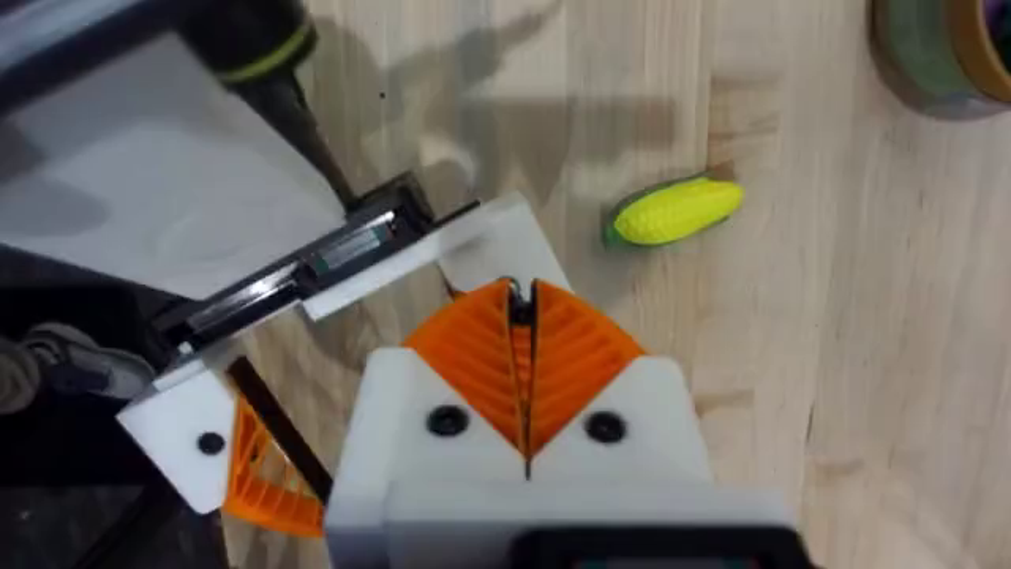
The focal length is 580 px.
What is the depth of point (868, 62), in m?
0.365
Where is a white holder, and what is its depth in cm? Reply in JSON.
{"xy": [490, 237], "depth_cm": 21.0}
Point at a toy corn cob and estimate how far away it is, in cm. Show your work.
Position in the image: (676, 211)
Opposite edges: (602, 234), (742, 187)
Size in the image = sqrt((742 - 602)^2 + (234 - 187)^2) = 148 px
Real size: about 9.1 cm
Depth = focal length * real size / size in the image = 580 * 9.1 / 148 = 35.7 cm
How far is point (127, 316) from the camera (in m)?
1.325
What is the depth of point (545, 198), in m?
0.384
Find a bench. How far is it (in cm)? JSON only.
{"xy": [885, 348], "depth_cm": 41.5}
